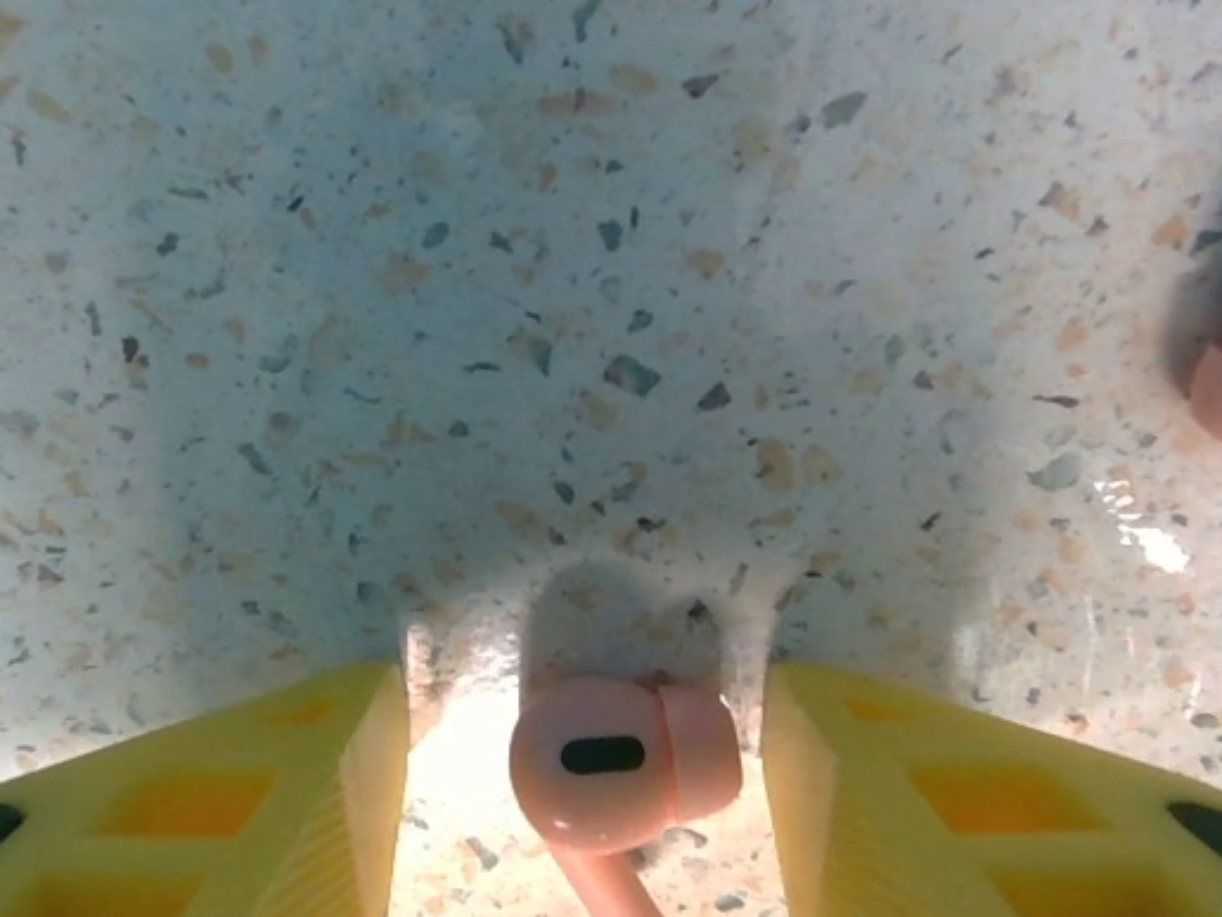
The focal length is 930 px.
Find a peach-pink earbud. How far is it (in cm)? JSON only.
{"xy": [616, 759], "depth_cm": 8.1}
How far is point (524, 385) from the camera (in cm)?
8.3
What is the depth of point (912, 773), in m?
0.069
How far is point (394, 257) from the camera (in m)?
0.080
